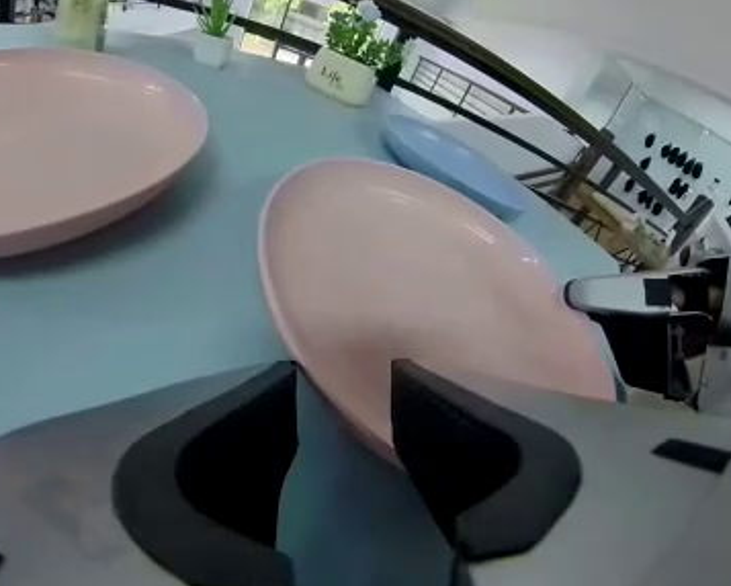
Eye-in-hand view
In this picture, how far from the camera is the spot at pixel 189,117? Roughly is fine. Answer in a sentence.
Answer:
The spot at pixel 189,117 lies at roughly 7 inches from the camera.
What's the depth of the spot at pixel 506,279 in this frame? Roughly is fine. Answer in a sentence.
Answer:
Seen from the camera, the spot at pixel 506,279 lies at a depth of 9 inches.
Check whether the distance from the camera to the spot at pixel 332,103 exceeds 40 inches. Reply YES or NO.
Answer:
NO.
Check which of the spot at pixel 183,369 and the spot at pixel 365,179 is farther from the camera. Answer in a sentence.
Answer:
Between the spot at pixel 183,369 and the spot at pixel 365,179, the greater distance from the camera belongs to the spot at pixel 365,179.
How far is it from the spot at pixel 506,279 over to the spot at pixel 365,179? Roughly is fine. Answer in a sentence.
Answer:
The straight-line distance between the spot at pixel 506,279 and the spot at pixel 365,179 is 5 inches.
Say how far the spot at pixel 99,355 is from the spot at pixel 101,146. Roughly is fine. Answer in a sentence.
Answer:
The Euclidean distance from the spot at pixel 99,355 to the spot at pixel 101,146 measures 6 inches.
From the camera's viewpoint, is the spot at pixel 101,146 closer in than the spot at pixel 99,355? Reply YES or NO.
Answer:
NO.
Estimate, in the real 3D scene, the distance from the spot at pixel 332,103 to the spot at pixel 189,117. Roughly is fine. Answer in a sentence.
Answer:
distance from the spot at pixel 332,103 to the spot at pixel 189,117 is roughly 13 inches
